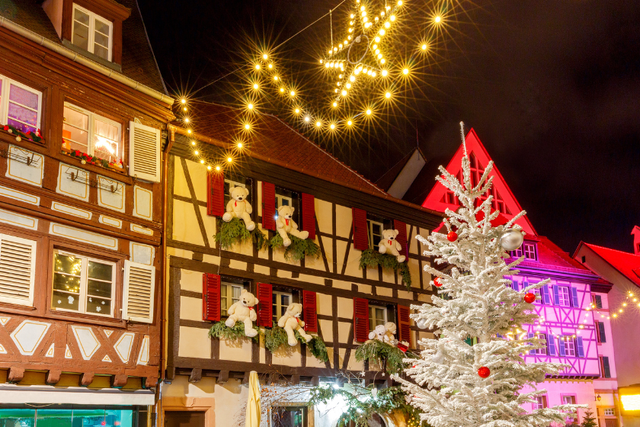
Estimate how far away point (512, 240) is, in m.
8.445
